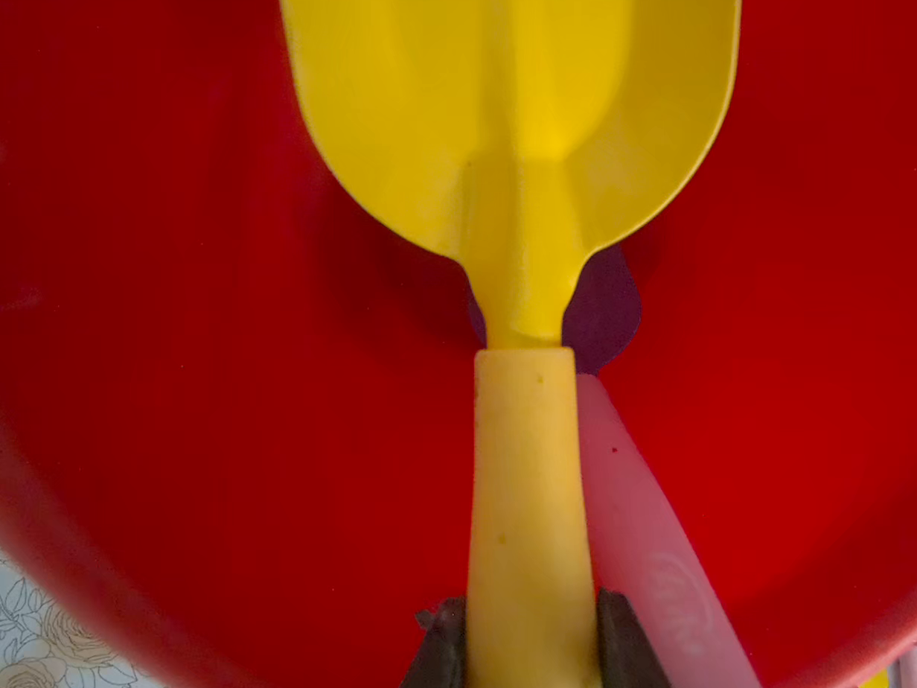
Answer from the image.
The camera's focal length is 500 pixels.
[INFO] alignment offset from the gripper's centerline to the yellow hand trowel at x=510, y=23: left by 0.3cm; up by 9.3cm
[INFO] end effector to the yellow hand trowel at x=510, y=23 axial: 4.1cm
